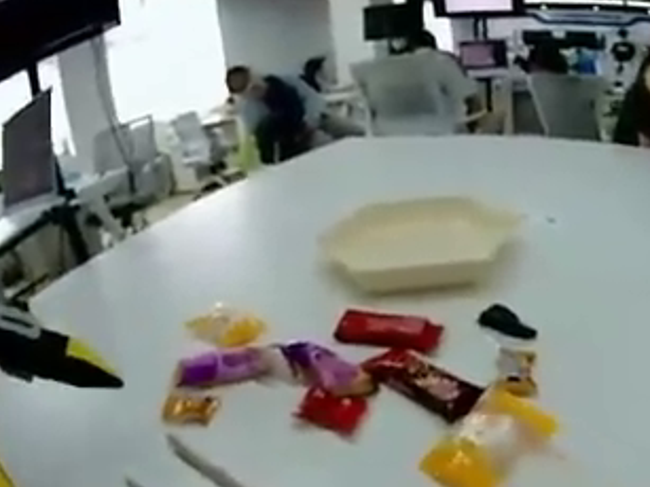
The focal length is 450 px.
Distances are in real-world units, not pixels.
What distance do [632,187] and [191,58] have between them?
5.46 meters

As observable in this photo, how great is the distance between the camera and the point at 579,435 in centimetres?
20.8

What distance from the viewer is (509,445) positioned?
0.20m

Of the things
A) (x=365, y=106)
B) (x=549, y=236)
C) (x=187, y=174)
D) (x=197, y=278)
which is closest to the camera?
(x=549, y=236)

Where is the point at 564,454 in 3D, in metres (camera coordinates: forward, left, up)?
(0.199, -0.128, -0.114)

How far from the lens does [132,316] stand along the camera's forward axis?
1.599 feet

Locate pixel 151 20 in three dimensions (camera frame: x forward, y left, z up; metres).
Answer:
(4.625, 2.199, 2.684)

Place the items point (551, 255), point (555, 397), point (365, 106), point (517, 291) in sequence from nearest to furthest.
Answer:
point (555, 397), point (517, 291), point (551, 255), point (365, 106)

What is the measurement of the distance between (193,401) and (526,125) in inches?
71.67

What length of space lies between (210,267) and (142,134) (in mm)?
2701

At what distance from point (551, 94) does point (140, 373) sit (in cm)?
123.0

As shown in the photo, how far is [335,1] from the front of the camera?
5766mm

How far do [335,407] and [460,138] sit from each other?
0.96 meters

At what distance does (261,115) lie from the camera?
2.81 metres

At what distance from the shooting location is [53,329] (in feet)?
1.69

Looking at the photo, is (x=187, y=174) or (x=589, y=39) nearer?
(x=187, y=174)

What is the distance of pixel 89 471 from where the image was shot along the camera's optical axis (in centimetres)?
26.7

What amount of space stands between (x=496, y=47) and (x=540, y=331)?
113.04 inches

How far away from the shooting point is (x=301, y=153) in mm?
2837

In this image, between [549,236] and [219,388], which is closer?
[219,388]

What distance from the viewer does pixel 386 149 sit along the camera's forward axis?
1088 mm

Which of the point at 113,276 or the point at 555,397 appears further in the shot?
the point at 113,276

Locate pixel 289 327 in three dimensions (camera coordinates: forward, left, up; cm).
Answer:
(39.2, 3.3, -7.3)
